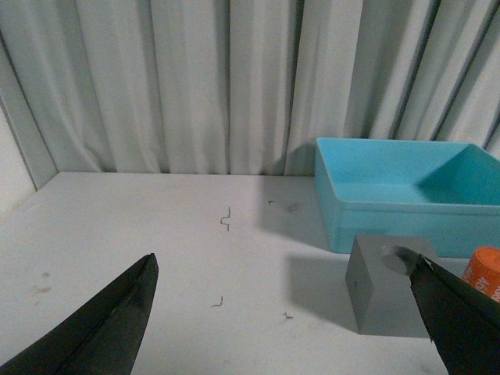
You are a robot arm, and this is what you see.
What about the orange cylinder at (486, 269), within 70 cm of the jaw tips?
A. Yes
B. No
A
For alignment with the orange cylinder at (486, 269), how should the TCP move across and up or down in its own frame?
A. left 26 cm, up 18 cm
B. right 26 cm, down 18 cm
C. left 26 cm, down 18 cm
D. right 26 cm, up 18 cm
B
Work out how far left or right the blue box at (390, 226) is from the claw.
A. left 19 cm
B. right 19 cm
B
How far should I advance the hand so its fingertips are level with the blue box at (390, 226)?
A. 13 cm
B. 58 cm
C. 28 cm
C
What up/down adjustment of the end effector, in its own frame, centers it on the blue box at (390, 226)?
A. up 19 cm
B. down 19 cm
B
